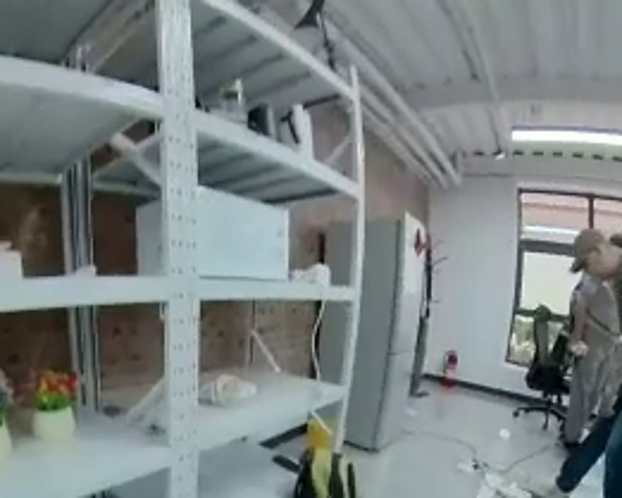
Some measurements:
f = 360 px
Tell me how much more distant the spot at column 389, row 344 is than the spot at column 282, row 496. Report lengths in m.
Just about 1.1 meters.

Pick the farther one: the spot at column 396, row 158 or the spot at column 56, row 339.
The farther one is the spot at column 396, row 158.

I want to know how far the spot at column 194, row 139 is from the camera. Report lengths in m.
0.9 meters or so.

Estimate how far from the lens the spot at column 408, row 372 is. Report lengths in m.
I'd estimate 2.7 meters.

